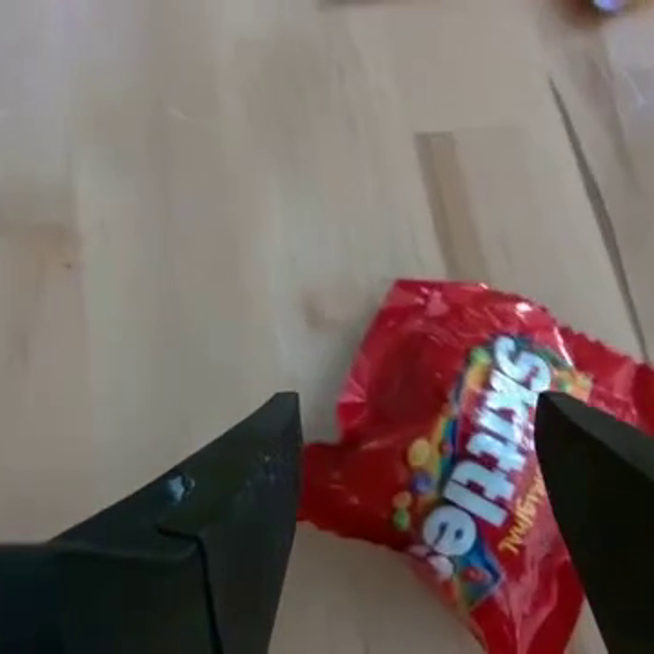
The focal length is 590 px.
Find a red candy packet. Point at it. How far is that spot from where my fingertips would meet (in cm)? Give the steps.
Where the fingertips would meet: at (436, 424), depth ≈ 10.9 cm
Red candy packet: at (426, 484), depth ≈ 11.6 cm
Forward = object depth - fingertip depth = 11.6 - 10.9 = 0.7 cm
Right of the fingertips ≈ -0.1 cm
Down from the fingertips ≈ 1.3 cm
Distance = √(forward² + right² + down²) = √(0.7² + (-0.1)² + 1.3²) = 1.5 cm
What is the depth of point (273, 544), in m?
0.08
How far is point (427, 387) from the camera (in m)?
0.12
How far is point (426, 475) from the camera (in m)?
0.12
